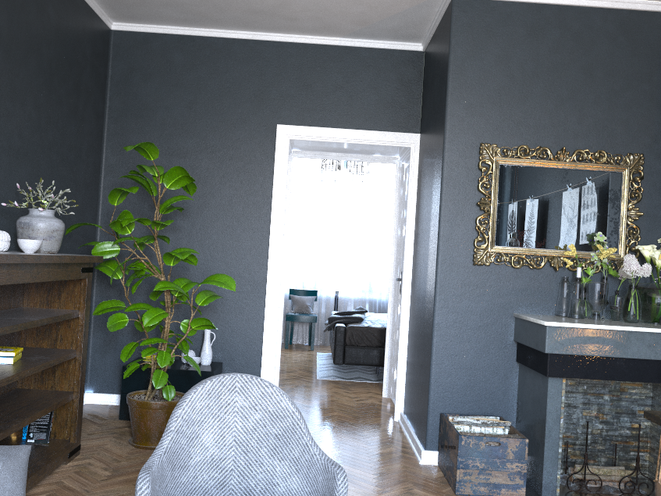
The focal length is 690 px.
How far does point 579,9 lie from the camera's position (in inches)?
174

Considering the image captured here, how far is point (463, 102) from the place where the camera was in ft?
14.4

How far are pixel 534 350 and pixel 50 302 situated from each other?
284 centimetres

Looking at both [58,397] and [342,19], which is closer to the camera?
[58,397]

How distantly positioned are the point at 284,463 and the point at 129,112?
3891 millimetres

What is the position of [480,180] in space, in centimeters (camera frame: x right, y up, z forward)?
(94, 43, 434)

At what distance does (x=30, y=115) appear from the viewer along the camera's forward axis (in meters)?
4.09

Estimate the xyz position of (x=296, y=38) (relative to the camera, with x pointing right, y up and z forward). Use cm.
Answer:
(-27, 166, 551)

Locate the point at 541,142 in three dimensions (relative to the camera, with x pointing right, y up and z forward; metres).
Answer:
(1.34, 0.67, 4.39)

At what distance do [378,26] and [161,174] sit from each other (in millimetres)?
1987

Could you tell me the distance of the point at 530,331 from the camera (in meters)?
4.04

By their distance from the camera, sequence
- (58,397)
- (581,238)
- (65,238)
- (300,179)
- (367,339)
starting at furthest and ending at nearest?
(300,179)
(367,339)
(65,238)
(581,238)
(58,397)

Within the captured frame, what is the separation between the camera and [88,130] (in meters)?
5.12

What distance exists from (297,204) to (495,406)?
6.12 metres

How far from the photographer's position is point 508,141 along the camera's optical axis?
4.39m

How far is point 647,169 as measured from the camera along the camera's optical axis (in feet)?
14.4

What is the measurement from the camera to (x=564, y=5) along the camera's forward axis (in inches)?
174

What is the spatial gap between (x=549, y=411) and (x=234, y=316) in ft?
8.51

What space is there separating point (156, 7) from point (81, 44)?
62 centimetres

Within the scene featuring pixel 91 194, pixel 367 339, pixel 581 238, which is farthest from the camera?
pixel 367 339

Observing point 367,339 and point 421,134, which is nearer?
point 421,134

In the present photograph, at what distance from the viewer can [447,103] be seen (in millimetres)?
4384

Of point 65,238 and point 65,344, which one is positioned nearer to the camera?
point 65,344
